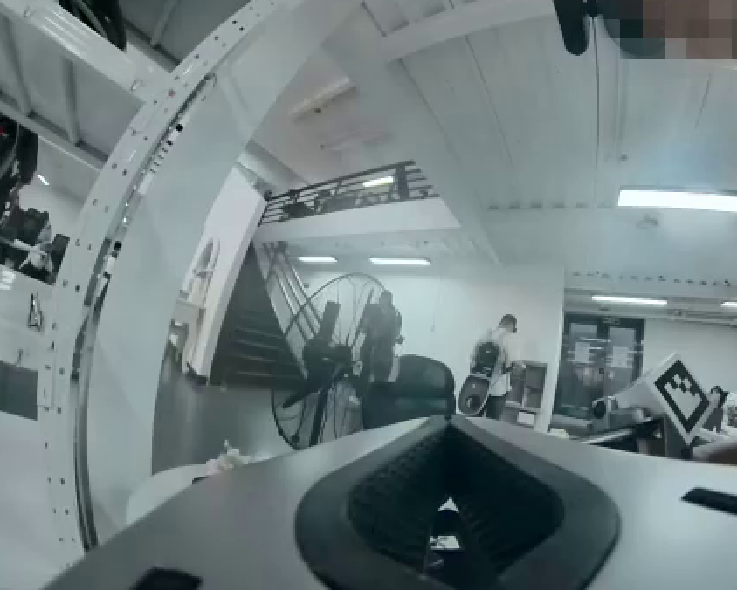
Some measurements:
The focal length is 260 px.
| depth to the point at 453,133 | 6.0ft |
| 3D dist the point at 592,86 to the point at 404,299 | 11.6ft |
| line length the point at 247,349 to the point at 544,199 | 12.5ft |
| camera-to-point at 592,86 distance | 3.1ft |
